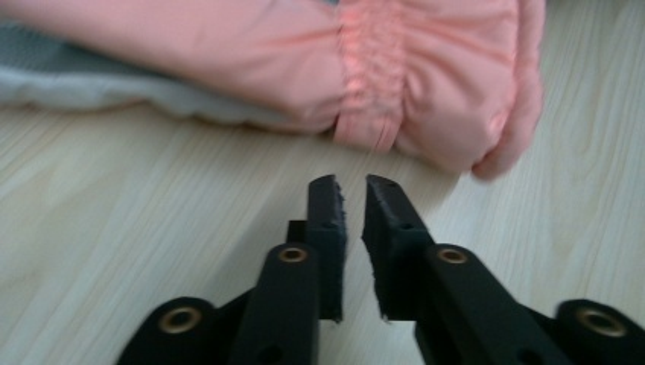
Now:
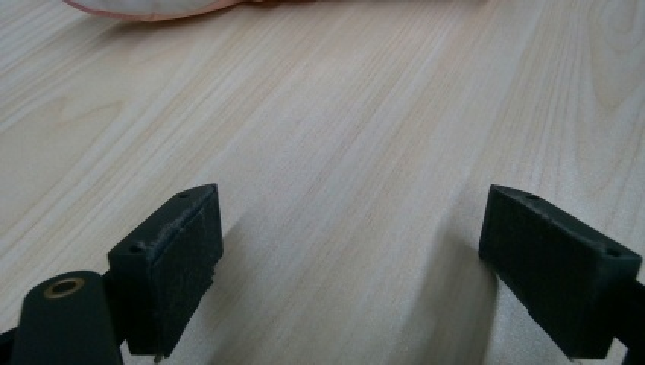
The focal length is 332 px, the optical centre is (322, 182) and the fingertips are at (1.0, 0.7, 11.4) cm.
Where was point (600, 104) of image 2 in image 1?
[555, 252]
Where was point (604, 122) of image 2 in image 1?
[558, 269]
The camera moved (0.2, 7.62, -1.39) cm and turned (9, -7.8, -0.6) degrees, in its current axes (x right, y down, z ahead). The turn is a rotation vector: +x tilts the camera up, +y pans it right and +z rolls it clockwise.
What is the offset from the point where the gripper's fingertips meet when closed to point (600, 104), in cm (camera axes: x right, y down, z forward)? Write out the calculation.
In image 1: (555, 252)
Lens distortion: small
Corrected for the turn = (555, 252) rotated by (-9, 7.8, 0.6) degrees = (644, 324)
Parallax in y = 324 - 104 = 220 px
Pixels from centre = 324 - 182 = 142 px
Depth = (focal length × move down - pixels from centre × move ahead) / parallax = (332 × 7.62 - 142 × (-1.39)) / 220 = (2529.84 - (-197.38)) / 220 = 2727.22 / 220 = 12.4 cm
Right of the camera = (x - centre x) × depth / focal length = (600 - 322) × 12.4 / 332 = 10.4 cm
Down from the camera = (y - centre y) × depth / focal length = (104 - 182) × 12.4 / 332 = -2.9 cm
Offset = (right, down, depth) - fingertips = (10.4, -2.9, 12.4) - (1.0, 0.7, 11.4) = (9.4, -3.6, 1.0) cm
Between the fingers? no
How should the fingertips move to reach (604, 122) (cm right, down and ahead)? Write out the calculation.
In image 1: (558, 269)
Lens distortion: small
Corrected for the turn = (558, 269) rotated by (-9, 7.8, 0.6) degrees = (651, 346)
Parallax in y = 346 - 122 = 224 px
Pixels from centre = 346 - 182 = 164 px
Depth = (focal length × move down - pixels from centre × move ahead) / parallax = (332 × 7.62 - 164 × (-1.39)) / 224 = (2529.84 - (-227.96)) / 224 = 2757.8 / 224 = 12.3 cm
Right of the camera ≈ 10.6 cm
Down from the camera ≈ -2.3 cm
Offset = (right, down, depth) - fingertips = (10.6, -2.3, 12.3) - (1.0, 0.7, 11.4) = (9.6, -3.0, 0.9) cm
Between the fingers? no
